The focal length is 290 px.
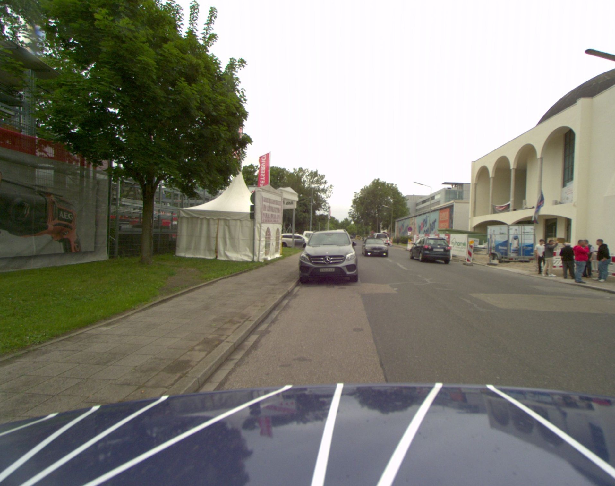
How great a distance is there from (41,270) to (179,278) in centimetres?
377

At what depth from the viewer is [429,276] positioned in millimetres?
11230

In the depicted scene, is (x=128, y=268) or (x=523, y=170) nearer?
(x=128, y=268)

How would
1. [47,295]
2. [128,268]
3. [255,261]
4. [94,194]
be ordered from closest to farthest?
[47,295], [128,268], [94,194], [255,261]

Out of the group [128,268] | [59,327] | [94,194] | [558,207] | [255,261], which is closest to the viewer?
[59,327]

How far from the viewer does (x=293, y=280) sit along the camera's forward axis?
34.2 feet

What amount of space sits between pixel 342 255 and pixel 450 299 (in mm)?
3386

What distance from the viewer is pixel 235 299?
24.6ft

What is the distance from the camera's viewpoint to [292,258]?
18772 mm

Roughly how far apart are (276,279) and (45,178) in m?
7.42

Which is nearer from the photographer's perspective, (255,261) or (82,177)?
(82,177)

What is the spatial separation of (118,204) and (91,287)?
6110mm

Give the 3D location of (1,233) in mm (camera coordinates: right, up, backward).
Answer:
(-7861, 265, -8597)

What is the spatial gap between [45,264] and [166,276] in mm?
3432

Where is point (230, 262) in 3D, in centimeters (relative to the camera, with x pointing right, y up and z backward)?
(-341, -89, -1400)

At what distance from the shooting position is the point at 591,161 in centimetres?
1811

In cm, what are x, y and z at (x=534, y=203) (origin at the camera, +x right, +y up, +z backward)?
(2219, 379, -2600)

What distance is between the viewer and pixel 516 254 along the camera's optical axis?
17.3 meters

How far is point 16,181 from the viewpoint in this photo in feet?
29.2

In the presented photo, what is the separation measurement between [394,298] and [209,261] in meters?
9.42

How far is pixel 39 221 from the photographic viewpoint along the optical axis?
375 inches

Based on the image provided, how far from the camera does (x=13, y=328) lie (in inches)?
202

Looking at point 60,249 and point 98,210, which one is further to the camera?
point 98,210
